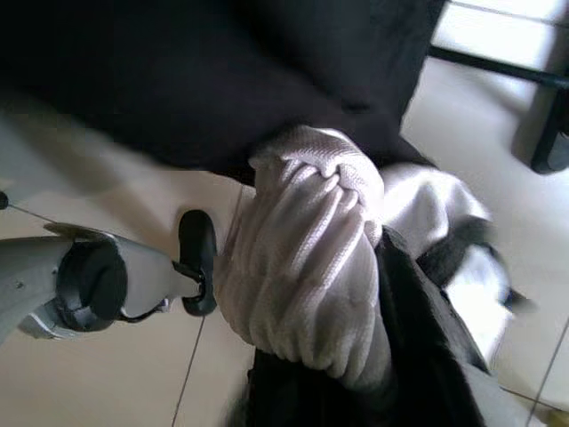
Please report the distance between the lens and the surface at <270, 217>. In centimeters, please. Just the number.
7.0
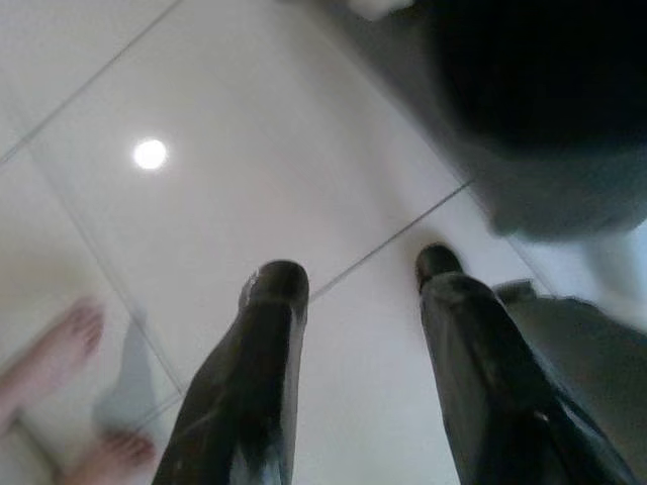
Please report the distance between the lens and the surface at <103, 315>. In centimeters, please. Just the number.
78.2
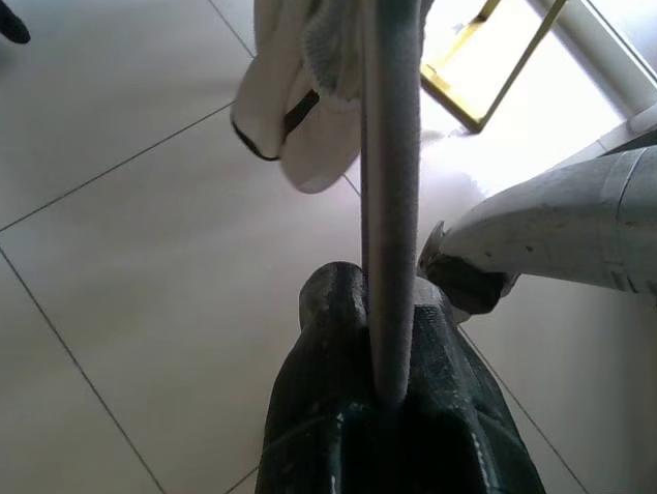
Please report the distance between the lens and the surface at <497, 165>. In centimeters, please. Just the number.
94.8
